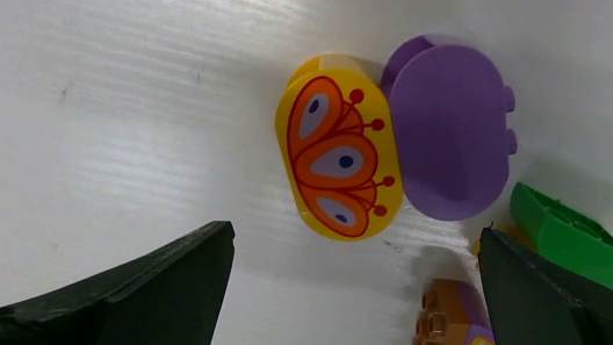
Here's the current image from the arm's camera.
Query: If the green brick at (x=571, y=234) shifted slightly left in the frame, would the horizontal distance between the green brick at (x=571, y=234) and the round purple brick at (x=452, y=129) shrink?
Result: Yes
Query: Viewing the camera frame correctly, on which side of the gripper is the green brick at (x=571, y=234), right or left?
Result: Right
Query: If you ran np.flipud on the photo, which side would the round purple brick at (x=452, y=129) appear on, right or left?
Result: Right
